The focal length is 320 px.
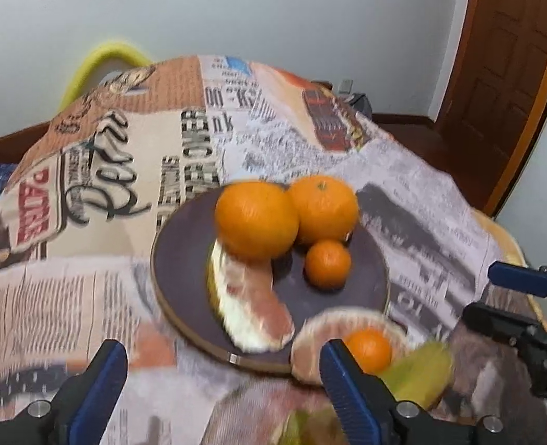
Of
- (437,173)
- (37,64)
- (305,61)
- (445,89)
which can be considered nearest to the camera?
(437,173)

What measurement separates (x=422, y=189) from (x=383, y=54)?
5.595 feet

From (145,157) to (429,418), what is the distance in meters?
0.432

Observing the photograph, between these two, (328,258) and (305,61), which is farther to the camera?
(305,61)

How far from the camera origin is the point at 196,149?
438mm

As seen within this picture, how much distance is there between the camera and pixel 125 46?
112.2 cm

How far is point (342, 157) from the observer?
0.434m

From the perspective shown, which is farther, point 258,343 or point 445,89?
point 445,89

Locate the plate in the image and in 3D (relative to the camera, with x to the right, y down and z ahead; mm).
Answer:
(183, 259), at (-70, 28, 241)

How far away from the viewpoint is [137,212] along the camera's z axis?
0.302 m

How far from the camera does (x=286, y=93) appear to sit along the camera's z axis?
59.4cm

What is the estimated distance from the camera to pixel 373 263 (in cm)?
27.0

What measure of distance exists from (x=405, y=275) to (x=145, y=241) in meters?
0.233

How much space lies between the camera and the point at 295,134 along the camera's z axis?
463 millimetres

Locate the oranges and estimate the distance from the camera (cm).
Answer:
(257, 227), 21.9 cm

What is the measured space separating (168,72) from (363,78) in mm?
1566

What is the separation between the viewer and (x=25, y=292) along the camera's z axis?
0.643ft

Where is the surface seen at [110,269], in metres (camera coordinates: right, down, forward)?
(-0.127, 0.035, 0.227)

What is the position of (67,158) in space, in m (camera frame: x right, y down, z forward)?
(-0.255, -0.090, 0.341)
